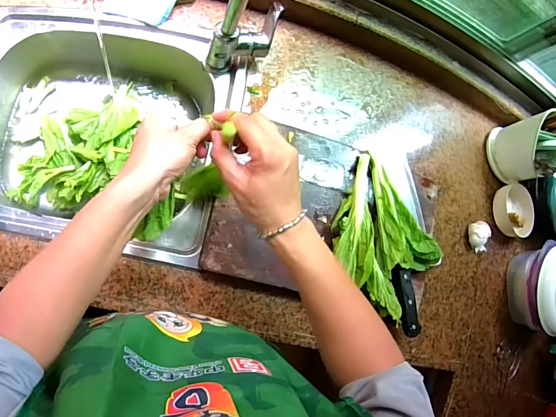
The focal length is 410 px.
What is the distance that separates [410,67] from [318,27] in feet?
0.630

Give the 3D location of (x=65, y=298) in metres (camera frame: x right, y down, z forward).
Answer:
(-0.181, 0.075, 0.307)

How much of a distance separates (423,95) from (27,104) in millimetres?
757

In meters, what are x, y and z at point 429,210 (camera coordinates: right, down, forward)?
(0.267, -0.006, 0.674)

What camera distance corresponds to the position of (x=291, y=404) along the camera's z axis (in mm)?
279

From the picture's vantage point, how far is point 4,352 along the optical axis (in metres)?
0.256

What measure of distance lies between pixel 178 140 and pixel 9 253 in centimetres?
33.3

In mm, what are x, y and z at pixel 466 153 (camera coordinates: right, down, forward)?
(390, -124, 762)

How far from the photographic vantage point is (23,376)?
25.9 centimetres

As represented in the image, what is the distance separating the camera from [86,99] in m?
0.688

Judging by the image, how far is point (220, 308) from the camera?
0.576 metres

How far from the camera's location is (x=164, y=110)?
746 millimetres

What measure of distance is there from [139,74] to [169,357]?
0.577 m

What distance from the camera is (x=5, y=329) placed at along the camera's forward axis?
0.273 meters

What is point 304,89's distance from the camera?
0.661 metres

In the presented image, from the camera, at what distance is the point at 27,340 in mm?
280
